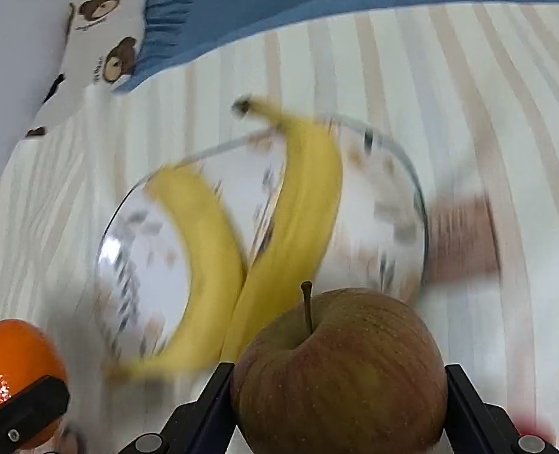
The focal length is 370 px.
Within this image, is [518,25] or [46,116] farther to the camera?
[46,116]

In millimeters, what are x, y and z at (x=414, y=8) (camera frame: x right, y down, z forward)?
(109, -200, 272)

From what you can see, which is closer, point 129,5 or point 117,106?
point 117,106

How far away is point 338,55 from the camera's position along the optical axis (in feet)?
0.921

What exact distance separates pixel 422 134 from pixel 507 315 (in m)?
0.127

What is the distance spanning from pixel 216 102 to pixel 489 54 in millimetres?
229

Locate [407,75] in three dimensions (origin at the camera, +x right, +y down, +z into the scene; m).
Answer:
(0.090, -0.115, 0.247)

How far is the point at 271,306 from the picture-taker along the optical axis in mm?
209

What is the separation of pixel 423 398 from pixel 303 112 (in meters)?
0.236

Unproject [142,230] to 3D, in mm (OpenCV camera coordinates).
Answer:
(-124, 1, 317)

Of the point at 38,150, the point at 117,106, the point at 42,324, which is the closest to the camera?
the point at 42,324

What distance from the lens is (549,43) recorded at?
20.4 centimetres

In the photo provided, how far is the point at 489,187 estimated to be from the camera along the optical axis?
184 mm

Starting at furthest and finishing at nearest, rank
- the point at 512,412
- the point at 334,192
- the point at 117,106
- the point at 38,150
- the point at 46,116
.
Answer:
1. the point at 46,116
2. the point at 38,150
3. the point at 117,106
4. the point at 334,192
5. the point at 512,412

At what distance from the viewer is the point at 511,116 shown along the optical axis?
19.3cm

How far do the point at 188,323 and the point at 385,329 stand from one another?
16.8 cm

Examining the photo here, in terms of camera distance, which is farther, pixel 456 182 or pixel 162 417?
pixel 162 417

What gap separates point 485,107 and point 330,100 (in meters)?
0.113

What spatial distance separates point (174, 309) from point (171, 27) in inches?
40.24

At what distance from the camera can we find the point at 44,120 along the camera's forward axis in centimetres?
93.4

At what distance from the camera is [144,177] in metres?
0.326

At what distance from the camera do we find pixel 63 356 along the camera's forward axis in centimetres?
29.2

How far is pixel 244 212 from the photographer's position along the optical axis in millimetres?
272
